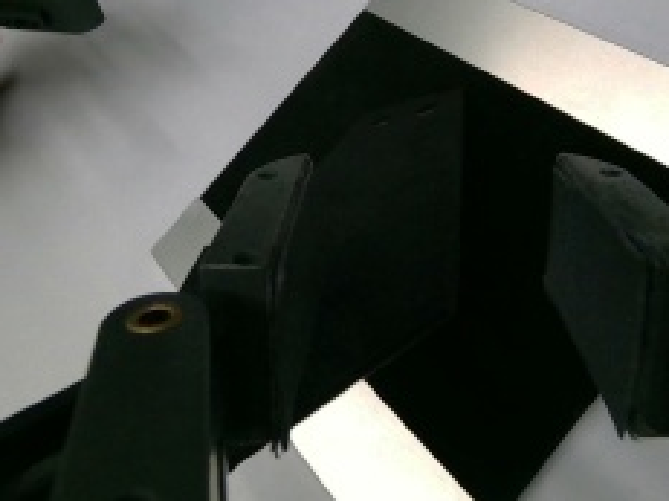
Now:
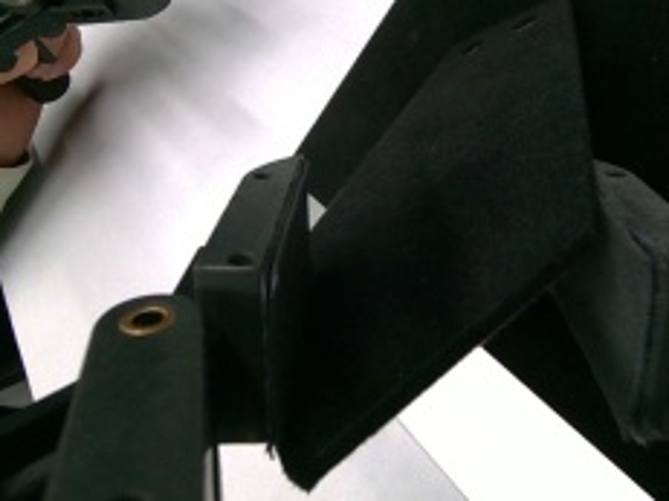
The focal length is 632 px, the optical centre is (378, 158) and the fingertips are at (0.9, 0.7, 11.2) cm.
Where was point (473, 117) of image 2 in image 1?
[376, 189]
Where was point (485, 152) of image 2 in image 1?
[382, 225]
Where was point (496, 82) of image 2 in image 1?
[397, 160]
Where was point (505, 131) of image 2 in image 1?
[400, 210]
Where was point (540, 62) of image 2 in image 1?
[434, 150]
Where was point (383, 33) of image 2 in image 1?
[305, 88]
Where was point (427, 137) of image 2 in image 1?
[336, 200]
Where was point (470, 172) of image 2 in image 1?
[369, 241]
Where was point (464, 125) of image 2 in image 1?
[368, 196]
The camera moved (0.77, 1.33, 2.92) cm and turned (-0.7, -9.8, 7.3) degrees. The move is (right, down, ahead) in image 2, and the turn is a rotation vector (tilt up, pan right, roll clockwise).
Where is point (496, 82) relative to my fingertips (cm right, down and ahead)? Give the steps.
Match in image 1: (397, 160)
Lens distortion: small
With the camera's turn undone = (397, 160) rotated by (0.7, 9.8, -7.3) degrees = (506, 143)
Parallax in y = 143 - 82 = 61 px
Pixels from centre = 143 - 158 = -15 px
Depth = (focal length * move down - pixels from centre * move ahead) / parallax = (632 * 1.33 - (-15) * 2.92) / 61 = (840.56 - (-43.8)) / 61 = 884.36 / 61 = 14.5 cm
Right of the camera = (x - centre x) * depth / focal length = (496 - 378) * 14.5 / 632 = 2.7 cm
Down from the camera = (y - centre y) * depth / focal length = (82 - 158) * 14.5 / 632 = -1.7 cm
Offset = (right, down, depth) - fingertips = (2.7, -1.7, 14.5) - (0.9, 0.7, 11.2) = (1.8, -2.4, 3.3) cm
If I closed now, would that point be between the fingertips? no
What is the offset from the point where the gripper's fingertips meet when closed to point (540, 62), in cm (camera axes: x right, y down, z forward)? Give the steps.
Match in image 1: (434, 150)
Lens distortion: small
With the camera's turn undone = (434, 150) rotated by (0.7, 9.8, -7.3) degrees = (543, 128)
Parallax in y = 128 - 62 = 66 px
Pixels from centre = 128 - 158 = -30 px
Depth = (focal length * move down - pixels from centre * move ahead) / parallax = (632 * 1.33 - (-30) * 2.92) / 66 = (840.56 - (-87.6)) / 66 = 928.16 / 66 = 14.1 cm
Right of the camera = (x - centre x) * depth / focal length = (540 - 378) * 14.1 / 632 = 3.6 cm
Down from the camera = (y - centre y) * depth / focal length = (62 - 158) * 14.1 / 632 = -2.1 cm
Offset = (right, down, depth) - fingertips = (3.6, -2.1, 14.1) - (0.9, 0.7, 11.2) = (2.7, -2.8, 2.9) cm
If I closed now, would that point be between the fingertips? no
